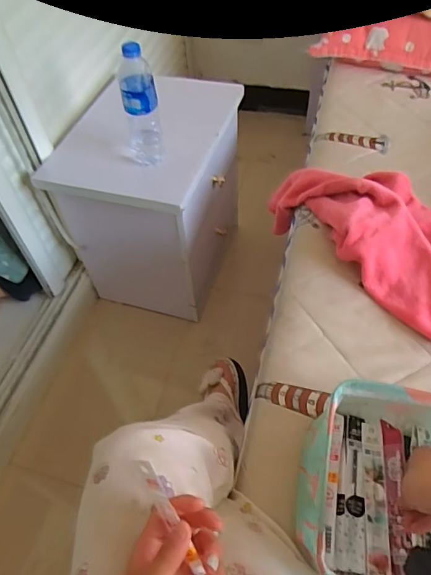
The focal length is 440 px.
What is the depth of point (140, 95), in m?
0.787
